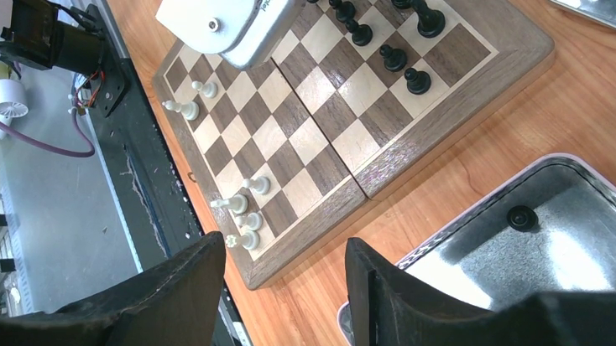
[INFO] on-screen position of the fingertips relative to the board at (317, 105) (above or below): below
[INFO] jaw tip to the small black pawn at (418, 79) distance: 157 mm
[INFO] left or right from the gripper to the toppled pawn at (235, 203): left
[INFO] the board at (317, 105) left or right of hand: right
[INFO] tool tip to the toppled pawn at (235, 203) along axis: 123 mm
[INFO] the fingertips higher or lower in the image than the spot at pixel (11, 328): higher
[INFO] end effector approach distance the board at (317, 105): 163 mm
